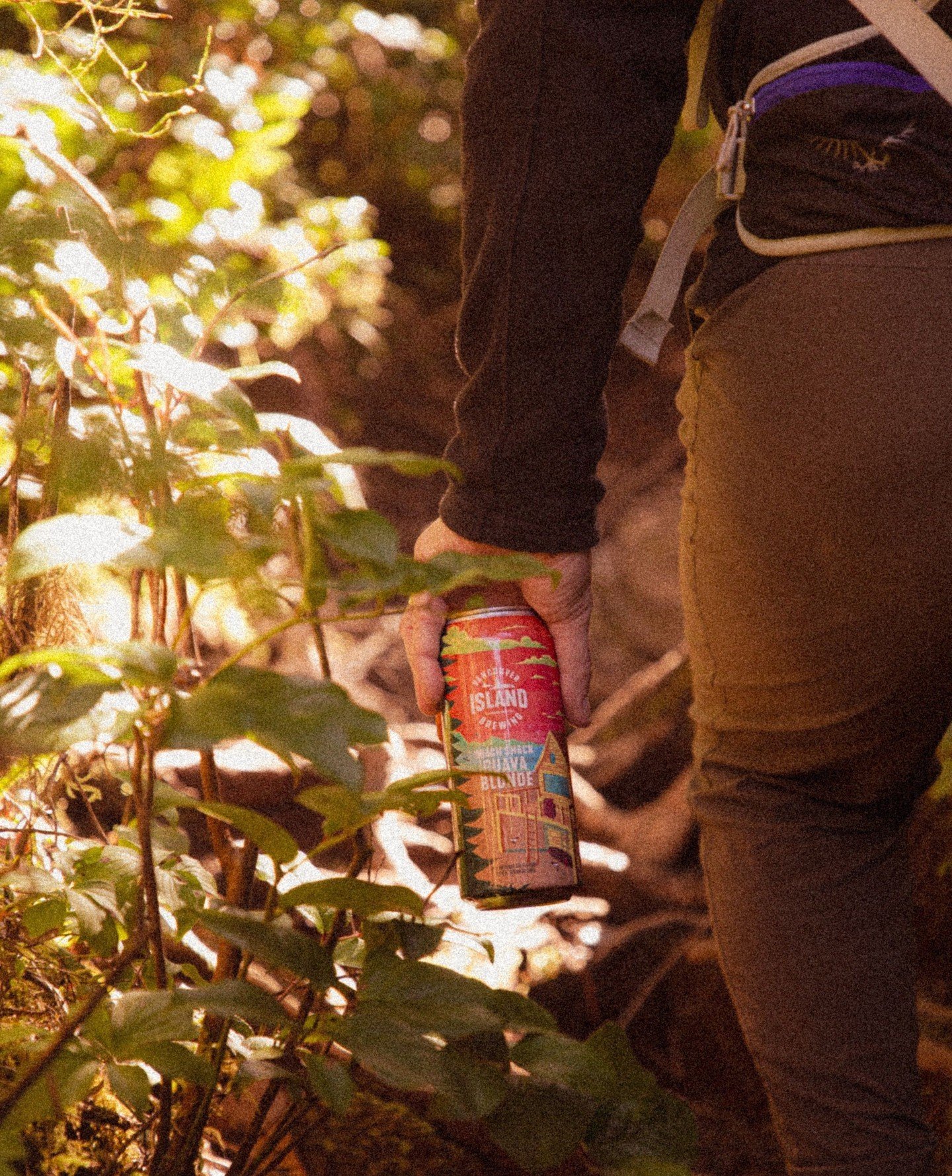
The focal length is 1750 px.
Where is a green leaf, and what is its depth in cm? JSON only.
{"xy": [277, 720], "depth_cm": 73.0}
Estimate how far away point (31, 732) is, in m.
0.735
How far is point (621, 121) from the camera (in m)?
1.021
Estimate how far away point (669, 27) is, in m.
1.016
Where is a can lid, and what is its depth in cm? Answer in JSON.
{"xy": [492, 612], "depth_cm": 108.4}
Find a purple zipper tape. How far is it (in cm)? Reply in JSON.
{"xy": [835, 78], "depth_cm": 93.9}
